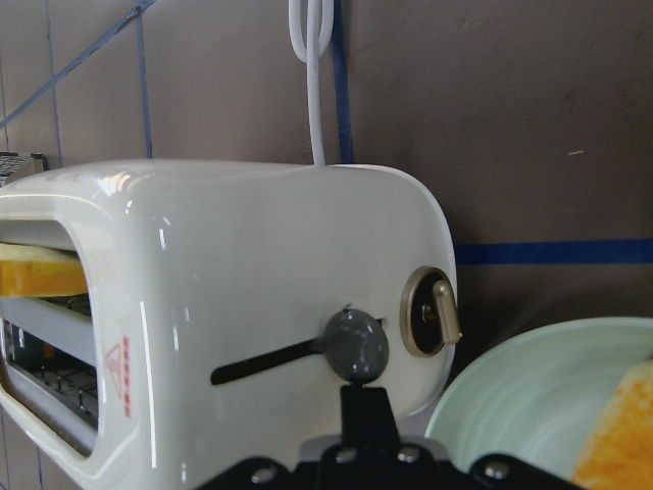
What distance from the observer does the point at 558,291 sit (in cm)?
20.8

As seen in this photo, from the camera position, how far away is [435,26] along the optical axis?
239 mm

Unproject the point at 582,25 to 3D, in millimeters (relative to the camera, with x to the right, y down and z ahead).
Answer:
(103, -90, 194)

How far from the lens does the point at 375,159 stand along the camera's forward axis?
0.886 feet

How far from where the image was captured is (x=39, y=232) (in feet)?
0.621

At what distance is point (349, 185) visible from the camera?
18.6 cm

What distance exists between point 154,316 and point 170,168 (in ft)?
0.157

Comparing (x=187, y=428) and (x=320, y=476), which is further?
(x=187, y=428)

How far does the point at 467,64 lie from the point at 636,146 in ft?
0.278

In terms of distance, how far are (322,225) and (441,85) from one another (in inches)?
4.56

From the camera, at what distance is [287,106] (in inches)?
12.47

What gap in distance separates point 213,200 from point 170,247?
0.066ft

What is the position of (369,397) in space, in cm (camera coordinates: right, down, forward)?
(1.2, 4.9, 14.8)

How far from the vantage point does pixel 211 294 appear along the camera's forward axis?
139mm

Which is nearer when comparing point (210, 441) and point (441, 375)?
point (210, 441)

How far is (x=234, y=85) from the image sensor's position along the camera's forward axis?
0.353 meters

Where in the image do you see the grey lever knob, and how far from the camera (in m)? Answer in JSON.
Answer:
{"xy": [356, 346], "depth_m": 0.163}
